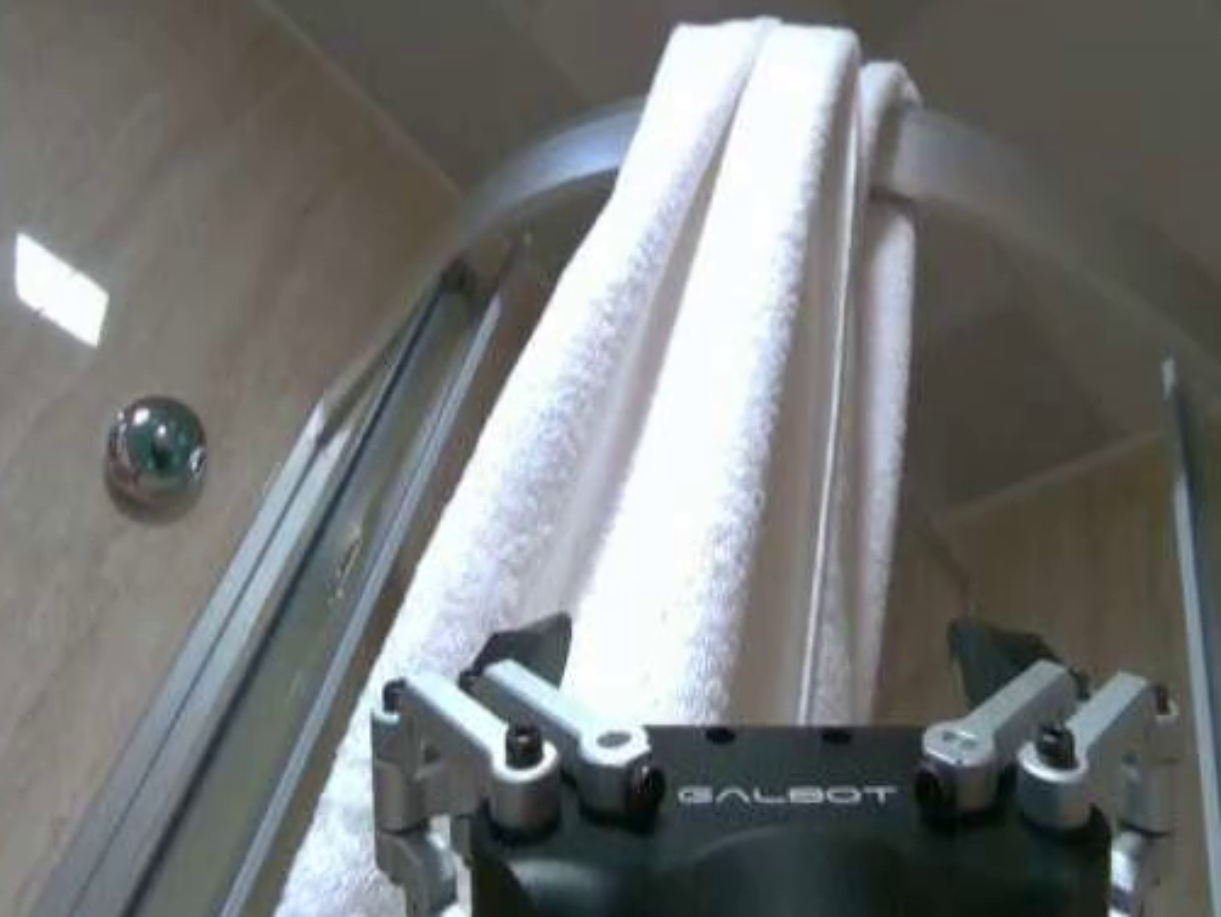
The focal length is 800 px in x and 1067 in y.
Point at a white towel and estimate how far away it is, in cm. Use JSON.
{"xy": [645, 497], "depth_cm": 30.8}
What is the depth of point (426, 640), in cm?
25.7
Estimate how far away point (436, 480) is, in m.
0.586
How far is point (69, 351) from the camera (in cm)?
84.1
